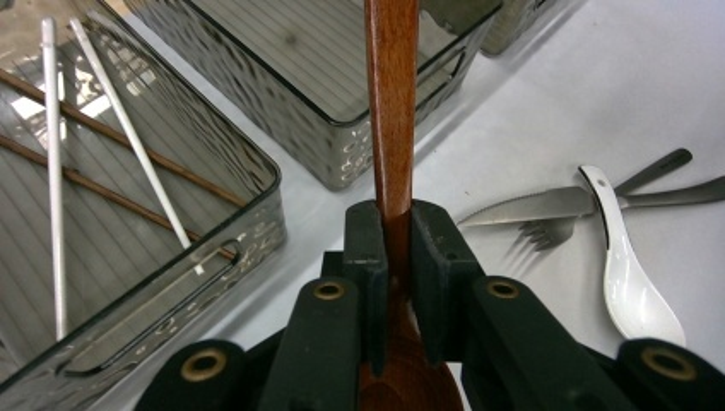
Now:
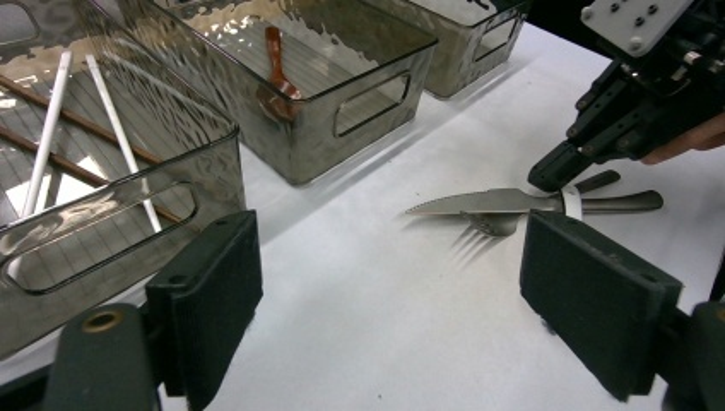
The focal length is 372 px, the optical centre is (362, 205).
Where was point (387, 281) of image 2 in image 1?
hidden
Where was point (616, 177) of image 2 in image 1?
[687, 157]
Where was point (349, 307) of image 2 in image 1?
hidden
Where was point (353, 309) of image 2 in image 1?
hidden
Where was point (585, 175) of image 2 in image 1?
[652, 158]
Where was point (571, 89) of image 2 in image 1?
[645, 30]
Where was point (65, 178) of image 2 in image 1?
[86, 198]
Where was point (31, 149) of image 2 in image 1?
[40, 163]
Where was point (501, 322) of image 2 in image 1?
hidden
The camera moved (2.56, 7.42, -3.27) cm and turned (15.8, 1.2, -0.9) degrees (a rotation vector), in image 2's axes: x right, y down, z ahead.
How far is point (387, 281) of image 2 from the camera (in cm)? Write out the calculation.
Match in image 1: hidden, so can't triangulate
Depth ≈ 23.8 cm
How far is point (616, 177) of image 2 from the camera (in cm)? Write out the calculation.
Match in image 1: (687, 157)
Lens distortion: small
Corrected for the turn = (687, 157) rotated by (-15.8, -1.2, 0.9) degrees = (675, 265)
Parallax in y = 265 − 177 = 88 px
Pixels from centre = 265 − 205 = 60 px
Depth = (focal length × move down − pixels from centre × move ahead) / parallax = (372 × 7.42 − 60 × (-3.27)) / 88 = (2760.24 − (-196.2)) / 88 = 2956.44 / 88 = 33.6 cm
